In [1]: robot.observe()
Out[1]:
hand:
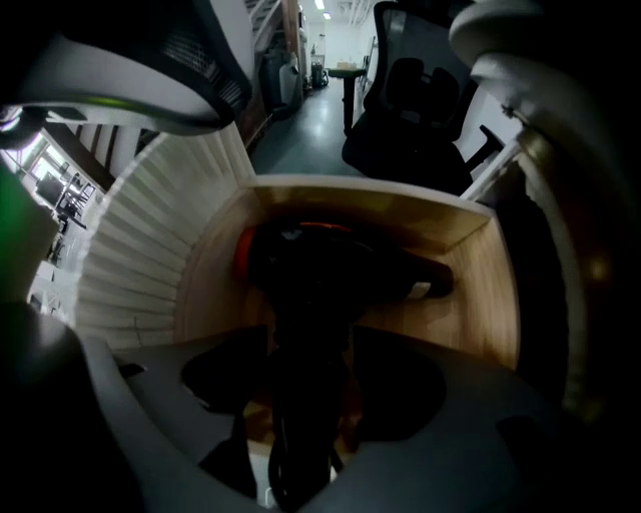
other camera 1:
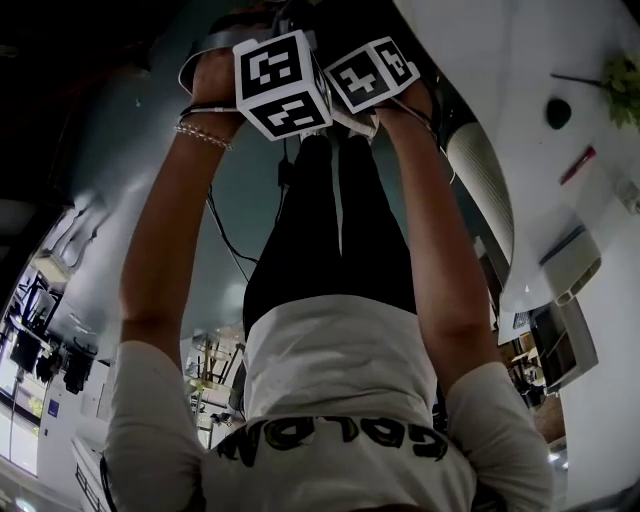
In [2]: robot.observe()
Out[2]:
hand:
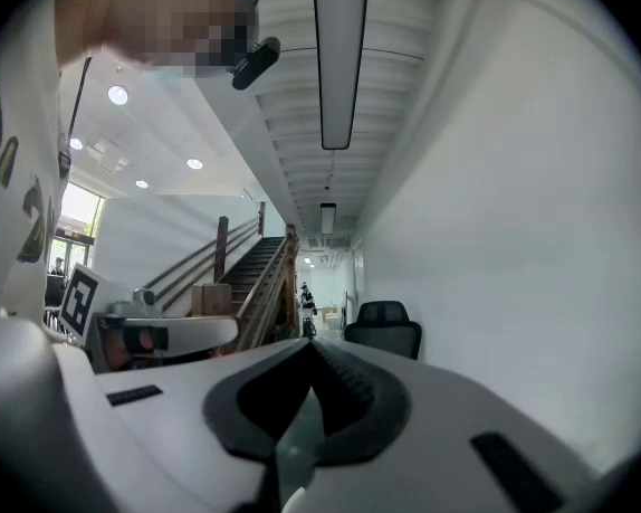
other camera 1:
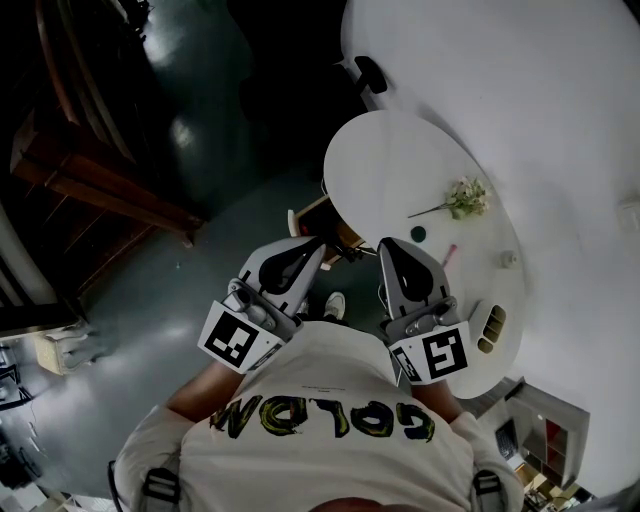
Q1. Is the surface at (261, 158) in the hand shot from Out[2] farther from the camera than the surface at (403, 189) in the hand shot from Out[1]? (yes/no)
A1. Yes.

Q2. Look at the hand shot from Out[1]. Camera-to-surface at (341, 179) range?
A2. 10.8 centimeters.

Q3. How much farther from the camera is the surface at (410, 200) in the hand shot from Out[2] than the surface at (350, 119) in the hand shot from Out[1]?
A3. 64.7 centimeters.

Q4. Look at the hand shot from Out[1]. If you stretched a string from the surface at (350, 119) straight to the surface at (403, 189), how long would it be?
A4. 67.1 centimeters.

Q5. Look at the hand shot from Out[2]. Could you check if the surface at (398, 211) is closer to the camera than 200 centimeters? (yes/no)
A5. Yes.

